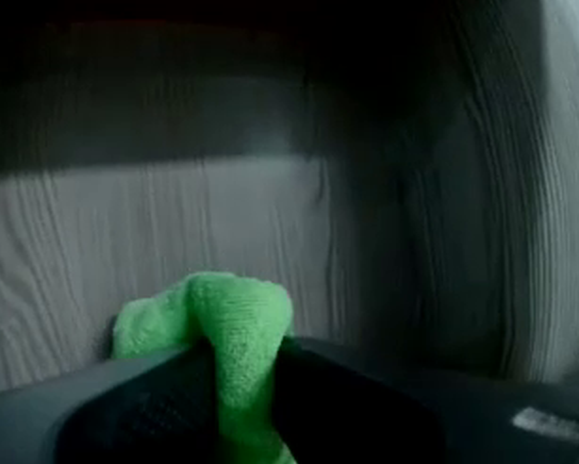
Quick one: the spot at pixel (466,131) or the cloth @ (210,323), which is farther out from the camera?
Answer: The spot at pixel (466,131).
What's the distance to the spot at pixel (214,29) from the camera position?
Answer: 5.5 inches.
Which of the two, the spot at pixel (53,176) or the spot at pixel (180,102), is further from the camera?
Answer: The spot at pixel (180,102).
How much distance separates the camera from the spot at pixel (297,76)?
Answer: 6.5 inches.
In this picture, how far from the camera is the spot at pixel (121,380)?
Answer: 2.3 inches.
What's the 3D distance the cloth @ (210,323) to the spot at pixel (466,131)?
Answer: 6.5 inches.
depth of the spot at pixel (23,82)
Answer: 3.5 inches.
